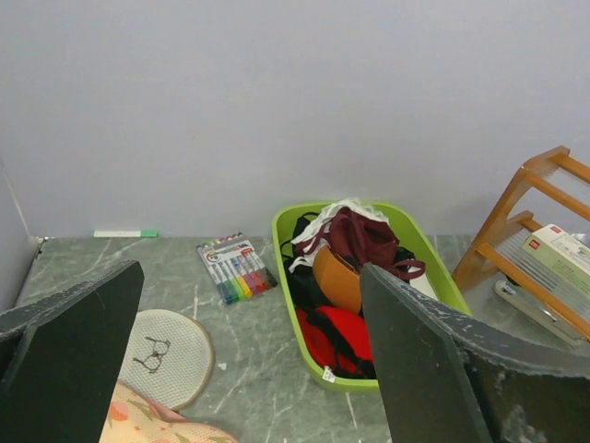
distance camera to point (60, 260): 68cm
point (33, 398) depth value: 8cm
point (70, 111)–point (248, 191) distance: 32cm
